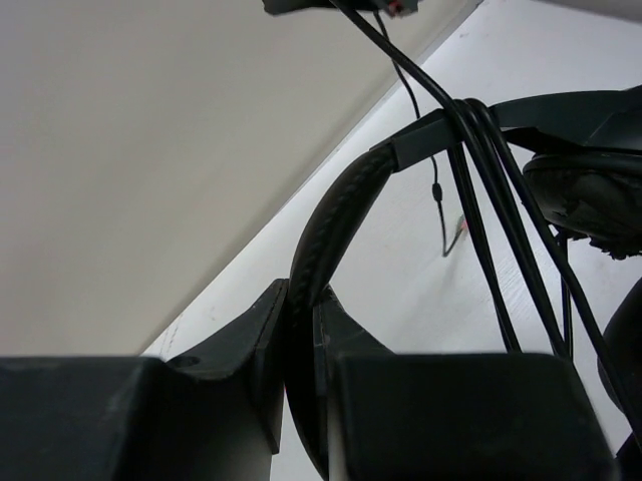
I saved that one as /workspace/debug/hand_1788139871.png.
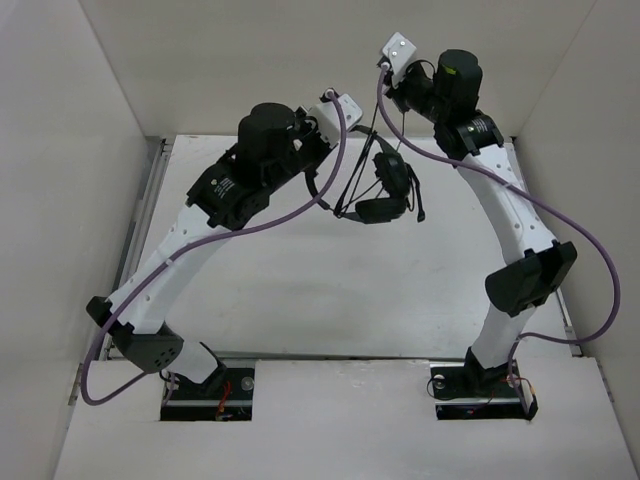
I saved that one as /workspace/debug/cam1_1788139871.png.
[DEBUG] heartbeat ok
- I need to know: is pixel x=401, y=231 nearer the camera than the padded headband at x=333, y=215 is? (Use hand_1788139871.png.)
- Nope
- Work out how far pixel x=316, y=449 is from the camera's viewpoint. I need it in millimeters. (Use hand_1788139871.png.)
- 104 millimeters
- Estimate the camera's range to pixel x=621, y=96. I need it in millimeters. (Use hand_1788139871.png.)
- 115 millimeters
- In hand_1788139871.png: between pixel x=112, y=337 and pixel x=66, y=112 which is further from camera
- Pixel x=112, y=337
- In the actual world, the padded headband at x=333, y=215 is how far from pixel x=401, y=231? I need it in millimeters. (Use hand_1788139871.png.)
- 526 millimeters
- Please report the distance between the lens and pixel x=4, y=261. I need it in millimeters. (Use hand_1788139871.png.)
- 492 millimeters
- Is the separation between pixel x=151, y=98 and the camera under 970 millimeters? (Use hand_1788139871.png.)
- Yep
